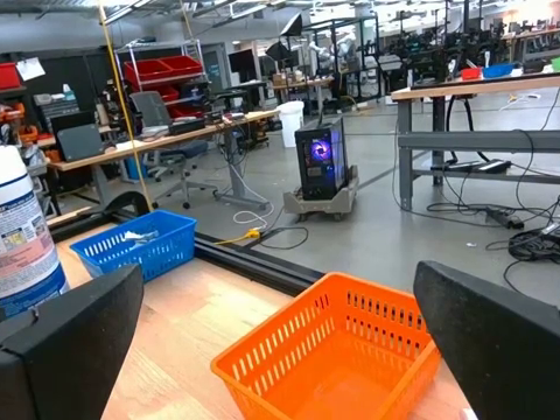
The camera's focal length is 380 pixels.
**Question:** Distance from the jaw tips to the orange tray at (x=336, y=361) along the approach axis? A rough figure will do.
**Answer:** 16 centimetres.

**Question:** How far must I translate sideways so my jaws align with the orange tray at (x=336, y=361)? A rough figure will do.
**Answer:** 7 centimetres to the right.

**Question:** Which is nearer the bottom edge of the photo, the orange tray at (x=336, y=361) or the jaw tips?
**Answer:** The orange tray at (x=336, y=361).

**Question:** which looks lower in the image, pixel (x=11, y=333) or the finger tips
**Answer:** Pixel (x=11, y=333).

